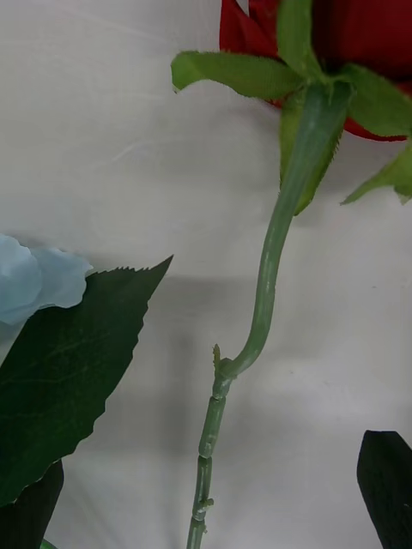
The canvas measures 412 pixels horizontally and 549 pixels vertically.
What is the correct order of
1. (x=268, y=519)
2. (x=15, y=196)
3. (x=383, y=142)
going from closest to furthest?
(x=383, y=142) → (x=15, y=196) → (x=268, y=519)

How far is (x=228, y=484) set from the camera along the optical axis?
156 millimetres

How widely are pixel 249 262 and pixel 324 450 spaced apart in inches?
3.51

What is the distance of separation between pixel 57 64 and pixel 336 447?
17.8 cm

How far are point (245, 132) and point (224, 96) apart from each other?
0.012 meters

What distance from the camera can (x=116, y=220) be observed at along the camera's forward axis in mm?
123

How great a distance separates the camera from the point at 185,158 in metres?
0.112

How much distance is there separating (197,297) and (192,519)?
0.118m

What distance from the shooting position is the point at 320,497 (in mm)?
151

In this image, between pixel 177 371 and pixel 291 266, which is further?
pixel 177 371

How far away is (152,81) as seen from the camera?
4.17 inches

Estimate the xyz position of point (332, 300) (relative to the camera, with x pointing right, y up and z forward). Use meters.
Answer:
(0.047, -0.009, 0.120)

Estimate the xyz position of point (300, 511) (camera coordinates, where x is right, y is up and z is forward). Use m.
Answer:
(0.046, -0.110, 0.155)

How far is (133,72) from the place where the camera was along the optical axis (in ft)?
0.347

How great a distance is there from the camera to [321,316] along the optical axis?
0.403 feet

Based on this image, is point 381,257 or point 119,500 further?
point 119,500

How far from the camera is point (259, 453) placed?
0.484 ft

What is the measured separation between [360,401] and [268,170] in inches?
3.77

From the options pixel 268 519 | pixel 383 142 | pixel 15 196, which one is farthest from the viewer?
pixel 268 519

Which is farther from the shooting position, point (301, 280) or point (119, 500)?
point (119, 500)

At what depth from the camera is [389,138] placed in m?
0.098

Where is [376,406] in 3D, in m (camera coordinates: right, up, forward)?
(0.069, -0.051, 0.131)

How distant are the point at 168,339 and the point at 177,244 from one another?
39mm
